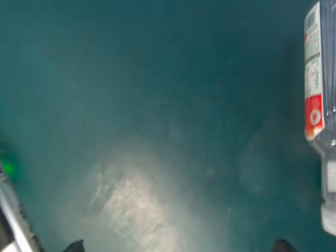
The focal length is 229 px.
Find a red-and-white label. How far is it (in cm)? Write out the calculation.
Location: (313, 81)
Endpoints: (313, 6), (314, 137)
Apparent size = sqrt((314 - 313)^2 + (137 - 6)^2) = 131 px
True size ≈ 11.1 cm
Distance from the camera = focal length * true size / apparent size = 229 * 11.1 / 131 = 19.4 cm
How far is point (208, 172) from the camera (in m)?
0.259
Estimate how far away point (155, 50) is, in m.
0.283
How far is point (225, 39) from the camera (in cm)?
26.7
